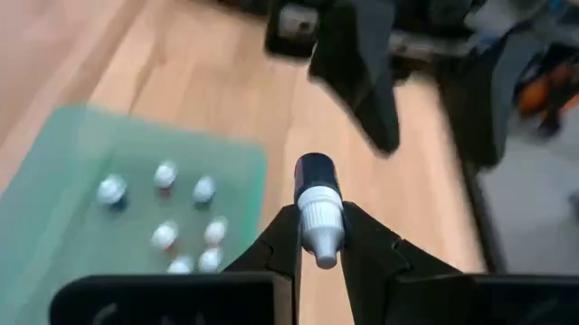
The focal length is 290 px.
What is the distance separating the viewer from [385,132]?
0.453ft

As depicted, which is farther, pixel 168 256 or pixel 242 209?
pixel 242 209

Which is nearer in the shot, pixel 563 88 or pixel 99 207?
pixel 99 207

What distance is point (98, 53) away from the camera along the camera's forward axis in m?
0.353

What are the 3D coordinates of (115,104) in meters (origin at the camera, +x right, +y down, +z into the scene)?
(-0.201, -0.067, 0.331)

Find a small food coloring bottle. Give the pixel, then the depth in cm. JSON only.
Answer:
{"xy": [316, 209], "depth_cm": 9.3}

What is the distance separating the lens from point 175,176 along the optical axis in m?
0.287

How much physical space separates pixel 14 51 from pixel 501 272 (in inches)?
25.40

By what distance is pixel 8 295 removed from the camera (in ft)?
0.730

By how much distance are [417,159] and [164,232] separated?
0.375 metres

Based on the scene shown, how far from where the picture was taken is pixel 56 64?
329mm

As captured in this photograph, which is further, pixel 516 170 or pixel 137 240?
pixel 516 170

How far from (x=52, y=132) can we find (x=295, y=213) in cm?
31.6

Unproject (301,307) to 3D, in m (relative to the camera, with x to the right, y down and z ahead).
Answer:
(0.010, 0.146, 0.293)

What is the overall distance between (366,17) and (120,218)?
10.66 inches

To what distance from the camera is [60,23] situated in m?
0.356

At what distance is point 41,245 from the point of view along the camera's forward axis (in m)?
0.245

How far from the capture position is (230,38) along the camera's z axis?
443 mm
